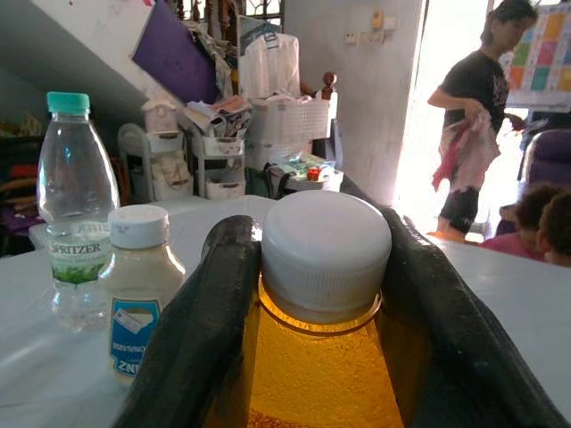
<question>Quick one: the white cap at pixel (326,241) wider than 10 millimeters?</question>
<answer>Yes.</answer>
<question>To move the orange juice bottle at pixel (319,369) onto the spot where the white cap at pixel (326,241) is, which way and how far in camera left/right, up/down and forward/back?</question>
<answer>Right by 0 millimeters / up by 29 millimeters / back by 9 millimeters.</answer>
